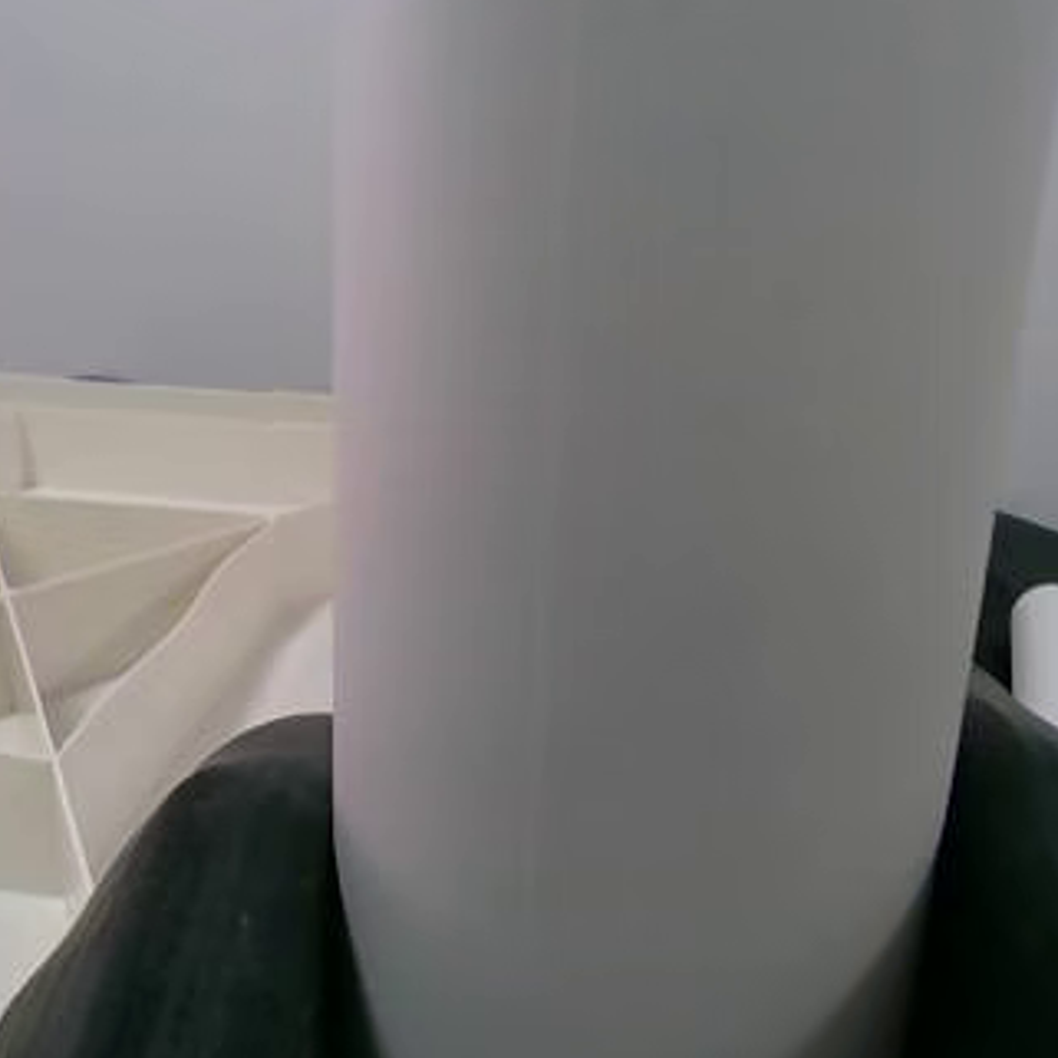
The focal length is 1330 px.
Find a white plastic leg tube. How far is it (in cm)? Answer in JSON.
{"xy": [693, 120], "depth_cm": 5.5}
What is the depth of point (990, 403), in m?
0.063
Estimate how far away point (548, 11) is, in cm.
5.5
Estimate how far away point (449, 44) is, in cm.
5.8
